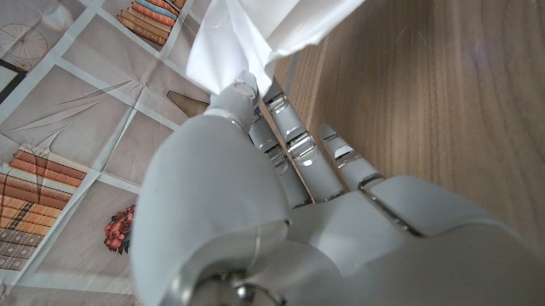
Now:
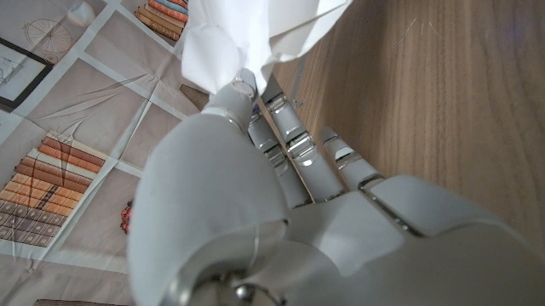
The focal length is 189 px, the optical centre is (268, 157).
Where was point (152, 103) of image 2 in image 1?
[138, 110]
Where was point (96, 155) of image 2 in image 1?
[76, 168]
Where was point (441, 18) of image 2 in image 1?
[430, 28]
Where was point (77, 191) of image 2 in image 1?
[55, 207]
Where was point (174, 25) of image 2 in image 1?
[159, 29]
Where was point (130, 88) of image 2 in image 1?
[113, 96]
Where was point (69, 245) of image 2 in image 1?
[46, 266]
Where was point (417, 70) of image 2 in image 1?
[408, 82]
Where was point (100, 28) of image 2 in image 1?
[80, 33]
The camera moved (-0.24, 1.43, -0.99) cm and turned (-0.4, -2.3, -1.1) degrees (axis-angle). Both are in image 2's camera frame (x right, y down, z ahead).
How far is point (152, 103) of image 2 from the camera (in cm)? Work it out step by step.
Same point in image 1: (138, 110)
Lens distortion: small
With the camera's turn undone = (138, 110) rotated by (0.4, 2.3, 1.1) degrees = (150, 107)
Parallax in y = 107 − 103 = 4 px, too small to triangulate
Depth by eye ≈ 49.6 cm
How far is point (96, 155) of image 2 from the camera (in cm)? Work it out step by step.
Same point in image 1: (76, 168)
Lens distortion: small
With the camera's turn undone = (76, 168) rotated by (0.4, 2.3, 1.1) degrees = (91, 163)
Parallax in y = 163 − 155 = 8 px, too small to triangulate
Depth by eye ≈ 41.5 cm
